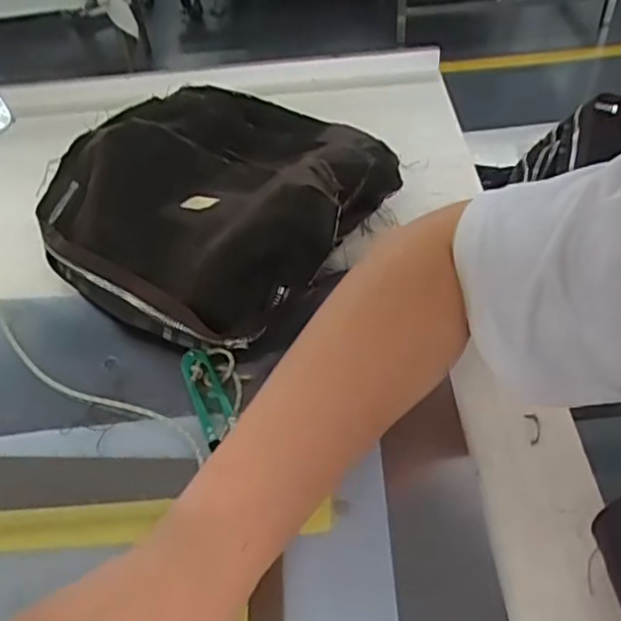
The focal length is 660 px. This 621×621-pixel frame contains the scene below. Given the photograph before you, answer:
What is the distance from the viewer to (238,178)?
51.7cm

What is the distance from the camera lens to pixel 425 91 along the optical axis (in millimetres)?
719

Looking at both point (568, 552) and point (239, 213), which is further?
point (239, 213)

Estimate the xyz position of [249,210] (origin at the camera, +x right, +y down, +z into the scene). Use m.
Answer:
(-0.042, -0.069, 0.453)

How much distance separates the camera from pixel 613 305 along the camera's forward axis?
0.292 metres

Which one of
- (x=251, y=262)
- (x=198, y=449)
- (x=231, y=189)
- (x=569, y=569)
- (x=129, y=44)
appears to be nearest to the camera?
(x=569, y=569)

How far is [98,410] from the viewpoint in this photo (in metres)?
0.423

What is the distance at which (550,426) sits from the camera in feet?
1.330

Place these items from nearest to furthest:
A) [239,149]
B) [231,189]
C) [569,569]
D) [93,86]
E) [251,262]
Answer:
[569,569]
[251,262]
[231,189]
[239,149]
[93,86]

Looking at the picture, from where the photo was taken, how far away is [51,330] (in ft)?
1.557

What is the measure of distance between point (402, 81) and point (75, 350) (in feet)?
1.530

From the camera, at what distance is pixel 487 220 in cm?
34.6

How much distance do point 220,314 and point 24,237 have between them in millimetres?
323

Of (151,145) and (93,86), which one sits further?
(93,86)

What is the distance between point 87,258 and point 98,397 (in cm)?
11.3

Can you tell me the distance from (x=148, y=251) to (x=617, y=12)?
6.090ft

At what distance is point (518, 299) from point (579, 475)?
0.125 m

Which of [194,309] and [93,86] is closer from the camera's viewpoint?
[194,309]

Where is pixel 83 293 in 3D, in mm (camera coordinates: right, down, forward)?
(-169, -13, 491)

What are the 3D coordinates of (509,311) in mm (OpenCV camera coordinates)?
(101, 1, 333)

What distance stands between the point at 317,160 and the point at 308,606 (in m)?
0.325

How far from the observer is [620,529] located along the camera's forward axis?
0.956 ft

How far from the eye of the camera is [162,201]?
0.527 m
